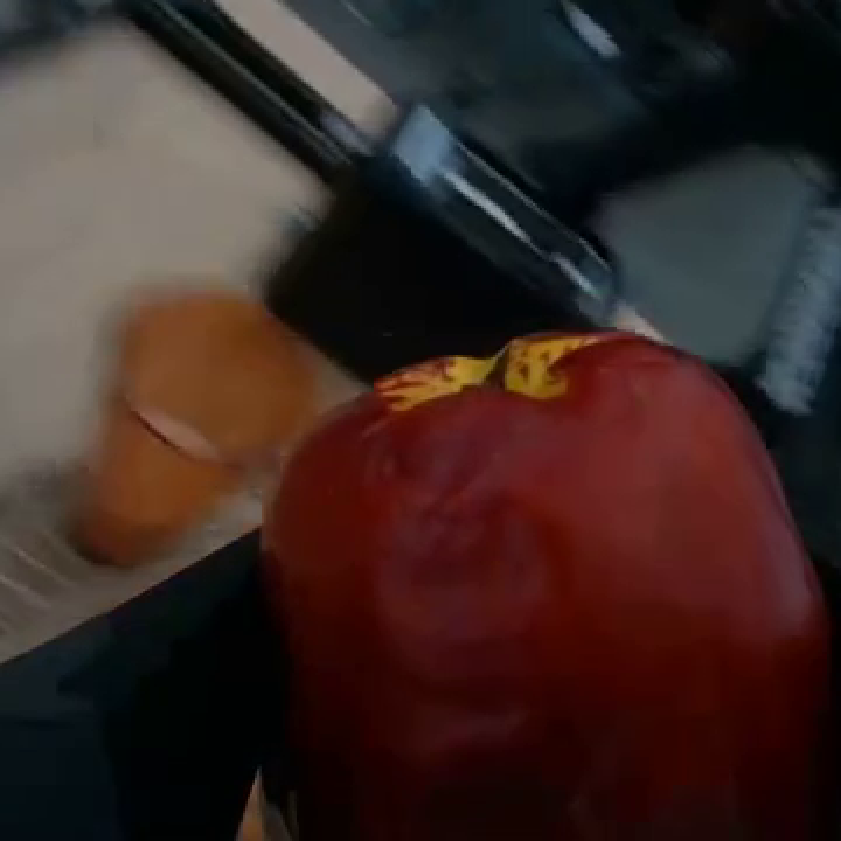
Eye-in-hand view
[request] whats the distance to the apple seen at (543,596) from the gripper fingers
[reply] 3.7 centimetres.
